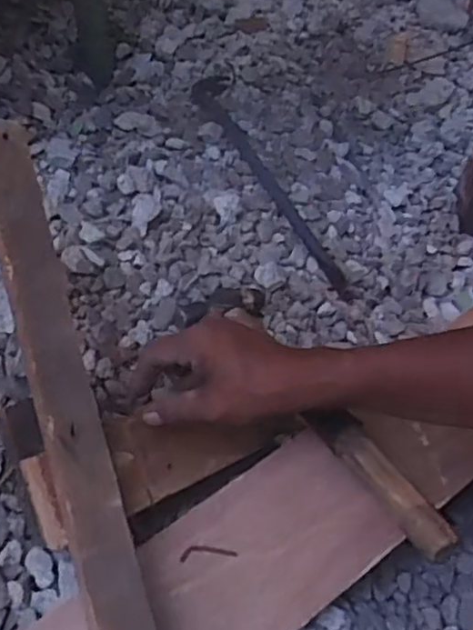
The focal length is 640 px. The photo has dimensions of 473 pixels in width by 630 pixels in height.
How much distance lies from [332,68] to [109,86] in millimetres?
412

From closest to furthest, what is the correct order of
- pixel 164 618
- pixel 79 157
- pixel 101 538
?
pixel 101 538 → pixel 164 618 → pixel 79 157

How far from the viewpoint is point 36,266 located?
479 mm

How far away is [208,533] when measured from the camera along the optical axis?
52.0 cm

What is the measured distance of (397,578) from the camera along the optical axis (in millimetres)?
604

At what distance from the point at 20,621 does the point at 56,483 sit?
137 mm

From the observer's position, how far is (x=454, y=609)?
0.605 meters

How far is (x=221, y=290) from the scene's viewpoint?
2.221 feet

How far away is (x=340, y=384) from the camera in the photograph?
1.468ft

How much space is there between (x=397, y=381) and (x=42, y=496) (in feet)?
0.865

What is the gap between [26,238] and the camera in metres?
0.481

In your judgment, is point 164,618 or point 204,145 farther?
point 204,145

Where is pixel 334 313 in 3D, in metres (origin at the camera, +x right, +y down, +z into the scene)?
(0.109, -0.004, 0.723)

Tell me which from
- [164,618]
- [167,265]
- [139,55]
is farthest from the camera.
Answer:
[139,55]

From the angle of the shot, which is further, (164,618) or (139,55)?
(139,55)

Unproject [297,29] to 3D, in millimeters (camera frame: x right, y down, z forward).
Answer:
(109, -506, 1090)

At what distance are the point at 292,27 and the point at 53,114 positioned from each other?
1.628 feet

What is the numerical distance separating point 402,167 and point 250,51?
1.000 ft

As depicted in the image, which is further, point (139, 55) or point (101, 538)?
point (139, 55)

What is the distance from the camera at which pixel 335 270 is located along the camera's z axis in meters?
0.757

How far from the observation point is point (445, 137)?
40.02 inches

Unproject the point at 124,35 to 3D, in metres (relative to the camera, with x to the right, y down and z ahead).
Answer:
(-0.173, -0.431, 0.949)

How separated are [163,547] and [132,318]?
0.233m
